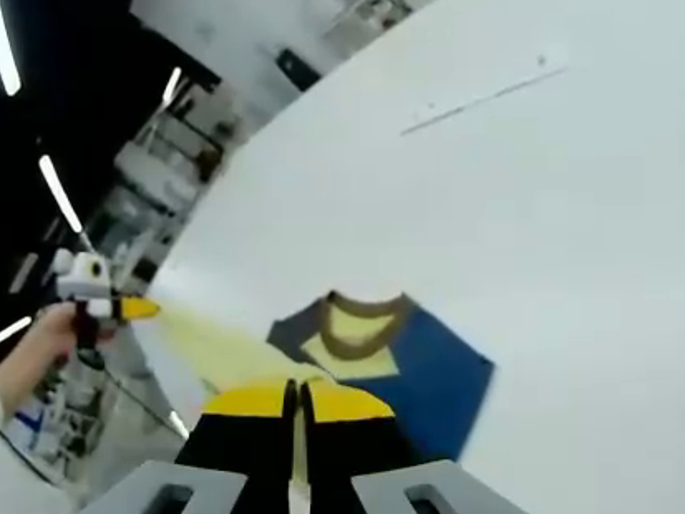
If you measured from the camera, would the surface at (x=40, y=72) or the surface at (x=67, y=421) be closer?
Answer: the surface at (x=40, y=72)
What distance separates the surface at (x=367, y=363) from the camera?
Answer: 12.9 inches
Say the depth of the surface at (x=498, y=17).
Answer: 19.0 inches
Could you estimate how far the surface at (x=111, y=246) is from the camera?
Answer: 191.3 inches
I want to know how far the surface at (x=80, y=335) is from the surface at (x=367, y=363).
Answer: 16.0 inches
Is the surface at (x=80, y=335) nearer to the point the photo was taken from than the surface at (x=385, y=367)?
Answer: nope
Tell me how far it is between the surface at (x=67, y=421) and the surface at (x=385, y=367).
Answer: 239.2 inches
